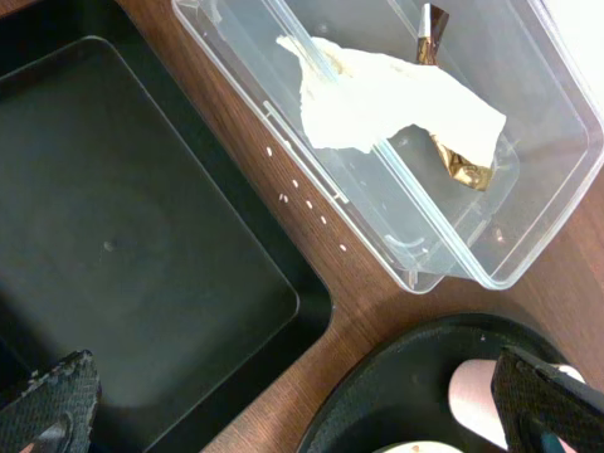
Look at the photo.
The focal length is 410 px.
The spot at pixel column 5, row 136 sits 25.8 cm from the camera.
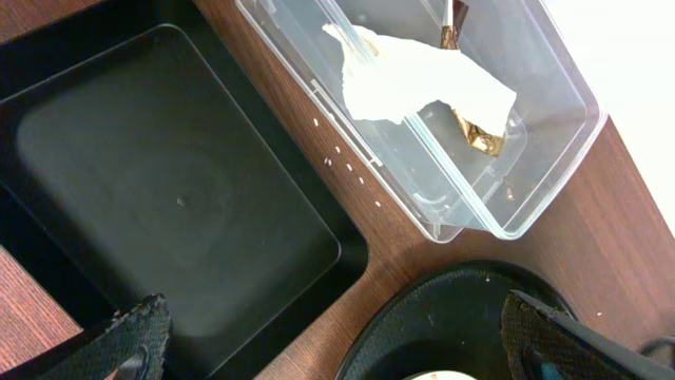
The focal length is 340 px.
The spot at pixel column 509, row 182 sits 35.8 cm from the camera.
